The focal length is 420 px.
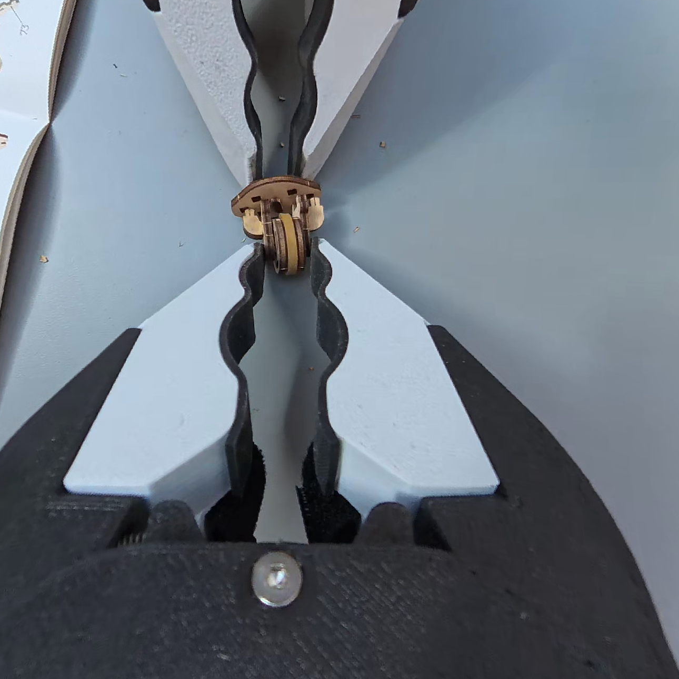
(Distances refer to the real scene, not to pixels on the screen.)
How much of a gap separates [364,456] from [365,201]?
0.373 feet

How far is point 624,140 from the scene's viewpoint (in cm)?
17.3

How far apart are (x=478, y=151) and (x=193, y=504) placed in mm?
158

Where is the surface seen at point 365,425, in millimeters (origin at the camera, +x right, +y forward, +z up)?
(3, 77, -14)

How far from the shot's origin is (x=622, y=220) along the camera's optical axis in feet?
0.58

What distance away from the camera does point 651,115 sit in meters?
0.17

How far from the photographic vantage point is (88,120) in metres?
0.14

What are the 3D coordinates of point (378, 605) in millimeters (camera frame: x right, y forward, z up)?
(4, 53, -29)

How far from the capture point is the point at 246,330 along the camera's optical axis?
10.5 cm

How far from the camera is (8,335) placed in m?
0.14

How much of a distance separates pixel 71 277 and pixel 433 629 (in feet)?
0.51

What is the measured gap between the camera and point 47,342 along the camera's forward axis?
0.15 meters

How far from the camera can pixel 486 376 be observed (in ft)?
0.29

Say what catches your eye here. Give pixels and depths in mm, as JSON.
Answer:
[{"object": "flat oval plate", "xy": [275, 189], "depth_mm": 134}, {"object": "small wooden model", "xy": [280, 221], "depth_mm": 134}, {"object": "grey table", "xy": [523, 160], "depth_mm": 168}]
